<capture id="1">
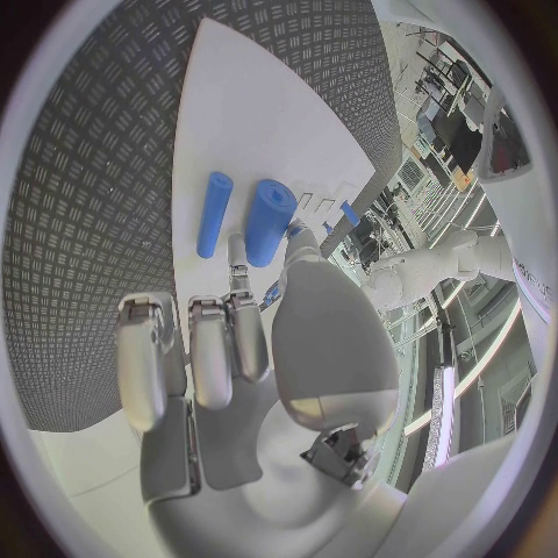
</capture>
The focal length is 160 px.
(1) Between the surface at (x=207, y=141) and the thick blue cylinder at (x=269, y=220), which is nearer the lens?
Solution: surface at (x=207, y=141)
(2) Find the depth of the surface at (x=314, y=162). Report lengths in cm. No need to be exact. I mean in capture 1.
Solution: 14
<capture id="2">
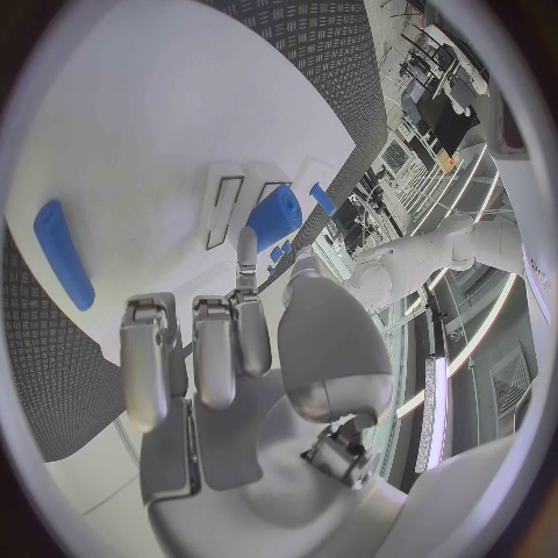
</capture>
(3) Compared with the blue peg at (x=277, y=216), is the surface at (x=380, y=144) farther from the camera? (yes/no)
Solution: Yes
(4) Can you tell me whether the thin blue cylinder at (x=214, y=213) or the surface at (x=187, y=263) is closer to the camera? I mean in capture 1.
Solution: thin blue cylinder at (x=214, y=213)
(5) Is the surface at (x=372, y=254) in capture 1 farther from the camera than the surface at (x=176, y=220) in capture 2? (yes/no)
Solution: Yes
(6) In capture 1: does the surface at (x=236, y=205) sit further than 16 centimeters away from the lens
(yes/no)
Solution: No
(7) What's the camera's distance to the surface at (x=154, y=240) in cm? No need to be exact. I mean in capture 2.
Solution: 9
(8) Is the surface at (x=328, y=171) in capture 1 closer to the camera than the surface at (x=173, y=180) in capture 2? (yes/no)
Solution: No
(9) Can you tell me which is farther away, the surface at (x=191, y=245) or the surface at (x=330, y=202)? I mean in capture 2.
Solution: surface at (x=330, y=202)
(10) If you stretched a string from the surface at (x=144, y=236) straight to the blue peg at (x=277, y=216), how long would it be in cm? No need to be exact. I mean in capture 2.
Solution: 9
